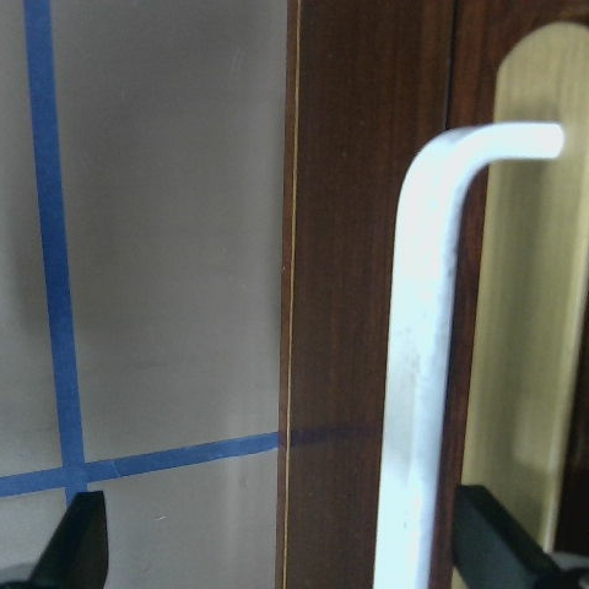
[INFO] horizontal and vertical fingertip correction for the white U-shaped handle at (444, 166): 3.1 cm right / 8.8 cm up.
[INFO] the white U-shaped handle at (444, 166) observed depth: 11.5 cm.
